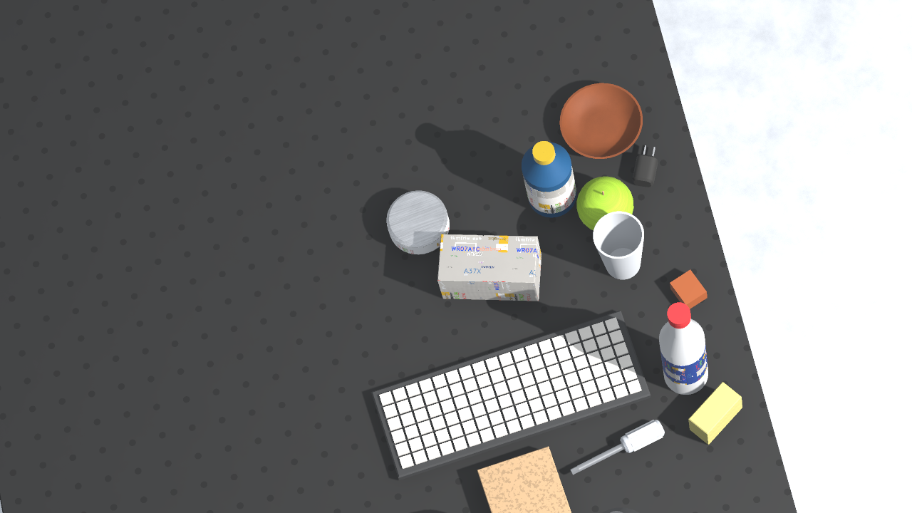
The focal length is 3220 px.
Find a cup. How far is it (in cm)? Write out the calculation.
Pixel: (620, 244)
Opposite edges: (595, 245), (643, 245)
Apparent size = 643 - 595 = 48 px
Real size ≈ 6.9 cm
Distance = focal length × real size / apparent size = 3220 × 6.9 / 48 = 462.9 cm
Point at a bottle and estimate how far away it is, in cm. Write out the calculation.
Pixel: (683, 351)
Opposite edges: (661, 351), (704, 345)
Apparent size = √((704 - 661)² + (351 - 345)²) = 43 px
Real size ≈ 5.8 cm
Distance = focal length × real size / apparent size = 3220 × 5.8 / 43 = 434.3 cm
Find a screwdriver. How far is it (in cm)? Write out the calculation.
Pixel: (628, 443)
Opposite edges: (571, 472), (661, 426)
Apparent size = √((661 - 571)² + (472 - 426)²) = 101 px
Real size ≈ 13.5 cm
Distance = focal length × real size / apparent size = 3220 × 13.5 / 101 = 430.4 cm
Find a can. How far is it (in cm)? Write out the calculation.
Pixel: (417, 222)
Opposite edges: (408, 192), (428, 252)
Apparent size = √((428 - 408)² + (252 - 192)²) = 63 px
Real size ≈ 9.0 cm
Distance = focal length × real size / apparent size = 3220 × 9.0 / 63 = 460.0 cm
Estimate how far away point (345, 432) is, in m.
4.379
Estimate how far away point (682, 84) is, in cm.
529.4
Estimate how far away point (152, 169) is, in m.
4.557
